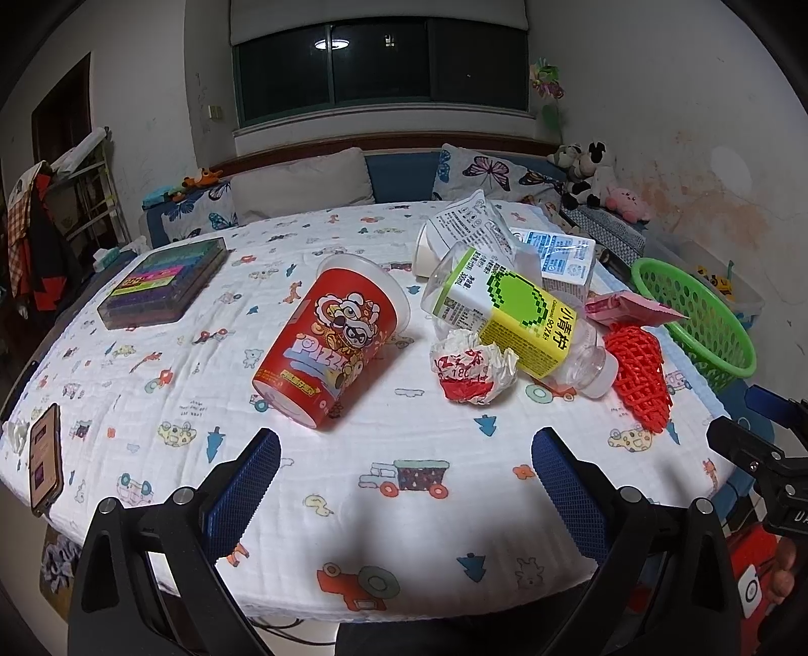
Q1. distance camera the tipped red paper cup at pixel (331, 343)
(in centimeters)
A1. It's about 20.4cm away.

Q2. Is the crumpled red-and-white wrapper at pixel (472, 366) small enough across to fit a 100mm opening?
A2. yes

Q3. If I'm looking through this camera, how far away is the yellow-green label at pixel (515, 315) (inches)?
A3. About 8.0in from the camera.

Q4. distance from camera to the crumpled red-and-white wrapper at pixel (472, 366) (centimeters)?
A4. I'd say 20.3cm.

